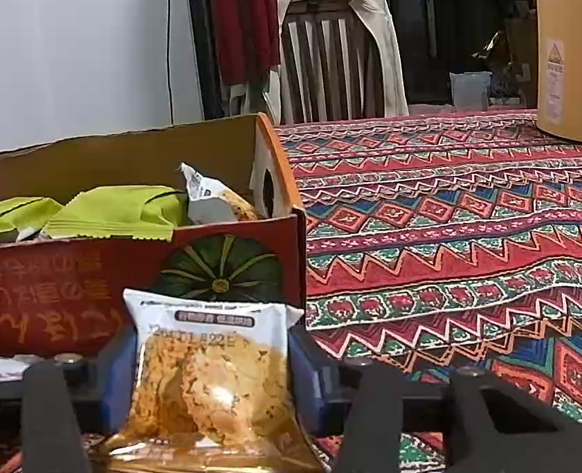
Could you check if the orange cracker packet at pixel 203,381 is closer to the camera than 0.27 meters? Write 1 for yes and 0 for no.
1
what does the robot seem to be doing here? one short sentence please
it seems to be moving a snack packet into or out of a cardboard box.
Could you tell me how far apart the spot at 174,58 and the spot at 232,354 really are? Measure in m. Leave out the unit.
1.875
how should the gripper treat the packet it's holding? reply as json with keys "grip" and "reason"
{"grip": "gentle", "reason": "the food inside could crumble if squeezed"}
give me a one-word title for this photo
snacktime
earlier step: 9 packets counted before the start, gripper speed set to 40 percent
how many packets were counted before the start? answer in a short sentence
9 packets were counted before the start.
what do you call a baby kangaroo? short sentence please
a baby kangaroo is called a joey.
